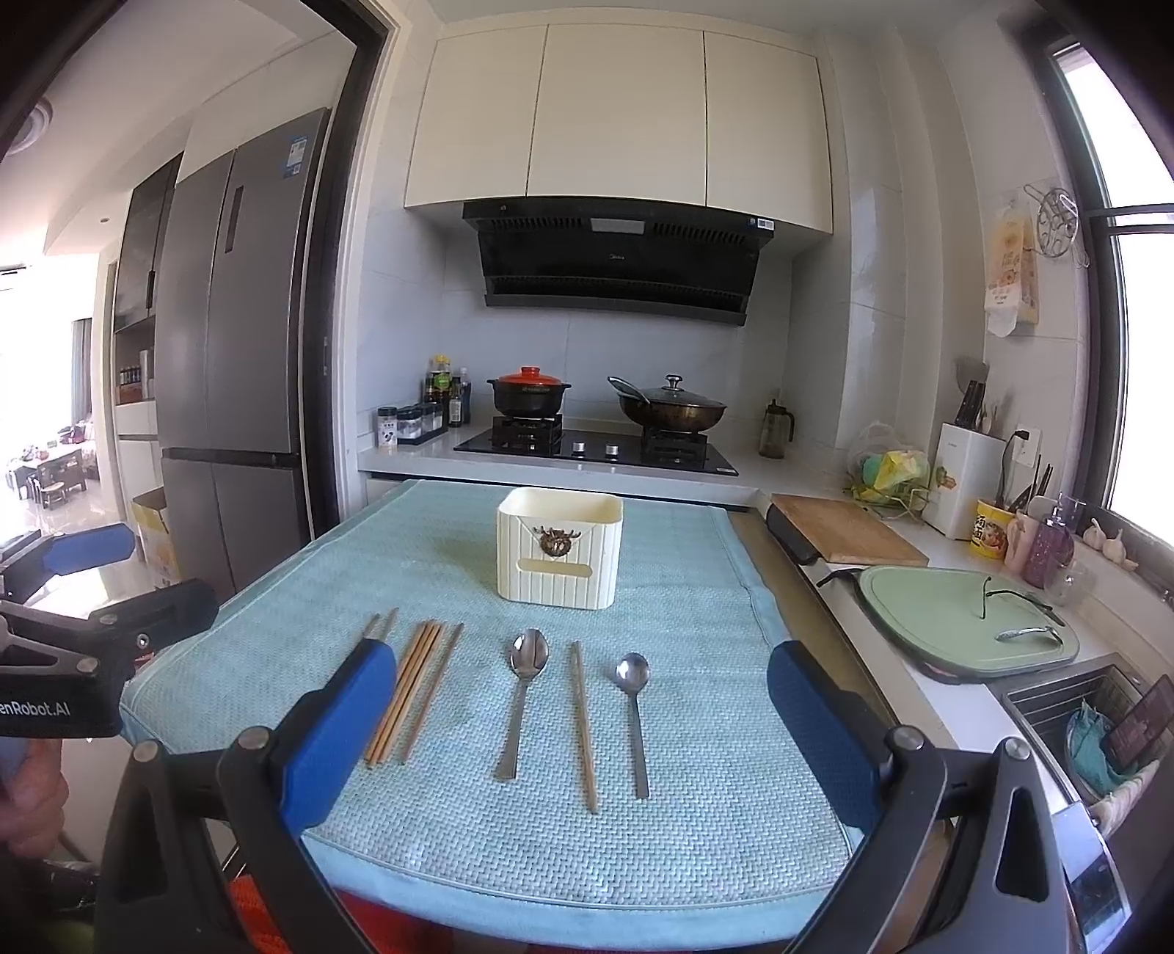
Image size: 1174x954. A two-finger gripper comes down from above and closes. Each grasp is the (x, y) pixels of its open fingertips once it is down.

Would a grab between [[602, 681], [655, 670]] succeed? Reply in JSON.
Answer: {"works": true}

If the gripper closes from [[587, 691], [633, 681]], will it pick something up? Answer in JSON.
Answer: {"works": false, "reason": "finger_hits_object"}

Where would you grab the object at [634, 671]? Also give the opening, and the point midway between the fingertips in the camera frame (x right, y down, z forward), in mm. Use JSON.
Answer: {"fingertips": [[607, 674], [657, 681]], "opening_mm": 54, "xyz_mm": [55, 179, 452]}

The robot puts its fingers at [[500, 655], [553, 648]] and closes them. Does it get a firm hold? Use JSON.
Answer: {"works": true}

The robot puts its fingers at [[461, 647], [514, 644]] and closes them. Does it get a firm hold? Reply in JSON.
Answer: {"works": false, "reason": "finger_hits_object"}

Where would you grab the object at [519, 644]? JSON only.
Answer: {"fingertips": [[498, 652], [561, 662]]}

